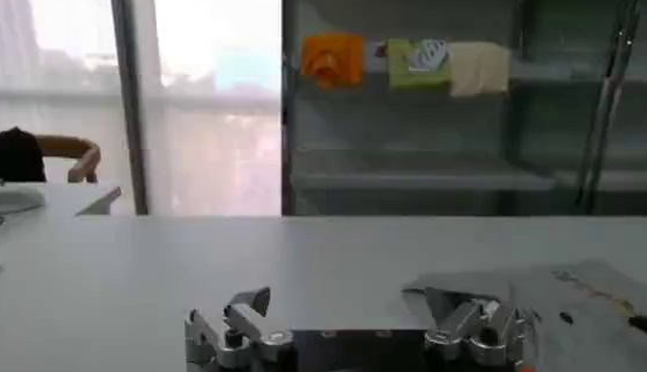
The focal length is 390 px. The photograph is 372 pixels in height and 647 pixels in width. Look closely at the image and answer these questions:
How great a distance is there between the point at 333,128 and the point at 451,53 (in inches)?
21.79

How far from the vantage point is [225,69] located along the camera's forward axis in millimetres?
1699

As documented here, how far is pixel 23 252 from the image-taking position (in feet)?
1.705

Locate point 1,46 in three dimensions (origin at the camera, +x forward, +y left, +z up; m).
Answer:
(1.662, 1.370, 0.596)

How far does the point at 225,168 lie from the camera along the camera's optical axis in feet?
5.949

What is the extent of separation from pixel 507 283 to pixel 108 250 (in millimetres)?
534

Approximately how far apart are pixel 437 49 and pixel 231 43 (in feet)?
2.990

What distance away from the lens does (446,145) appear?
64.13 inches

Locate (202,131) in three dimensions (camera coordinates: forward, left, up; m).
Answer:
(1.771, 0.552, 0.249)

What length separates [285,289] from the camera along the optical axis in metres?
0.452

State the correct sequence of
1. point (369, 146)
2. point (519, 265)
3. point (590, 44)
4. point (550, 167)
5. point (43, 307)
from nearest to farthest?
point (43, 307)
point (519, 265)
point (590, 44)
point (550, 167)
point (369, 146)

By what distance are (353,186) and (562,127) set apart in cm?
74.6

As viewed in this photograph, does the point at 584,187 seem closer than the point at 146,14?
Yes

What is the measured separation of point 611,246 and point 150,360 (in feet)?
2.231

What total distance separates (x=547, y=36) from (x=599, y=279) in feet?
3.977

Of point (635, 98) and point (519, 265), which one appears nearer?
point (519, 265)

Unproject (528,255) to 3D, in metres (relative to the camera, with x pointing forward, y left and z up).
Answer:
(0.565, -0.305, -0.104)

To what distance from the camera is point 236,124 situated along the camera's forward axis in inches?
69.31

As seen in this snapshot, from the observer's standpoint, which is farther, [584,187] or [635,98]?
[635,98]

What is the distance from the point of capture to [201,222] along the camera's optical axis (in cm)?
64.8

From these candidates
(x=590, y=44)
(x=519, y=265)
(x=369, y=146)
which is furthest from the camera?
(x=369, y=146)

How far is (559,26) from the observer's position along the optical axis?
1.331m

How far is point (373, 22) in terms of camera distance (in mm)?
1512
